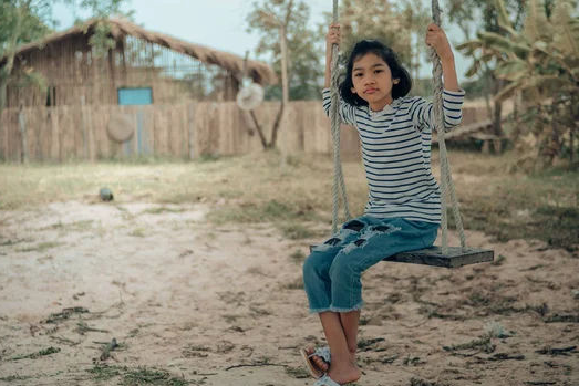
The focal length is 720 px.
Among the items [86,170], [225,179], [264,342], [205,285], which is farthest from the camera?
[86,170]

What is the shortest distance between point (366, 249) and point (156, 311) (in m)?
2.76

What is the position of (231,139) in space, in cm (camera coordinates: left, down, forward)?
(157, -145, 1960)

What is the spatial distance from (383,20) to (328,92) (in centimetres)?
2208

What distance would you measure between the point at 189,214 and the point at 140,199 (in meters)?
1.70

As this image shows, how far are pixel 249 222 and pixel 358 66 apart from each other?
18.2ft

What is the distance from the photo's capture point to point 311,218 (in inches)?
350

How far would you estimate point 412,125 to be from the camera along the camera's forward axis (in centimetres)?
326

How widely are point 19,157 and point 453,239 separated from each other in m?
14.6

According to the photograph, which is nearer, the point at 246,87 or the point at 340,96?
the point at 340,96

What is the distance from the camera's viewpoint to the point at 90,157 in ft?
62.9

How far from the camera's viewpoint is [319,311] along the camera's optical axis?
3115mm

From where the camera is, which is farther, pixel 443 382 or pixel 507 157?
pixel 507 157

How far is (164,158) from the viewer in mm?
18745

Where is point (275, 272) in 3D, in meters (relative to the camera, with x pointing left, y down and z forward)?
(0.13, 0.72, 6.45)

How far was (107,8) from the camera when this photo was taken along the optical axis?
16.1 metres

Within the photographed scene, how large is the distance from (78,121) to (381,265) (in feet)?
46.4

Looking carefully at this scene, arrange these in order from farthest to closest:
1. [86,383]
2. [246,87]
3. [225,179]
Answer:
[246,87] > [225,179] > [86,383]

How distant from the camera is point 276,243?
750 cm

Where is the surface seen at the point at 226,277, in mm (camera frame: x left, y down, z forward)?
(558, 744, 6352)

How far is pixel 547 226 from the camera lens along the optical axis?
7.32 m

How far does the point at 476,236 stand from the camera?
731cm
